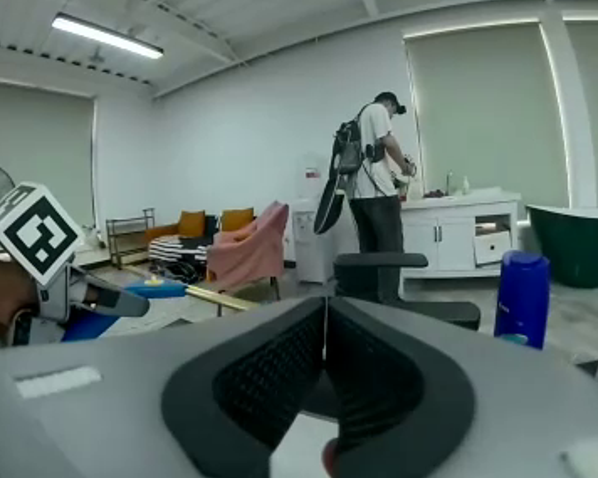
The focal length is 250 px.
(1) Distance of pixel column 182, row 52 from camera < 400 centimeters?
Solution: Yes.
(2) What's the depth to pixel column 118, row 71 in centimetres?
Solution: Approximately 281 centimeters.
(3) Under 30 centimeters from the camera, pixel column 518, row 334?
Solution: Yes.
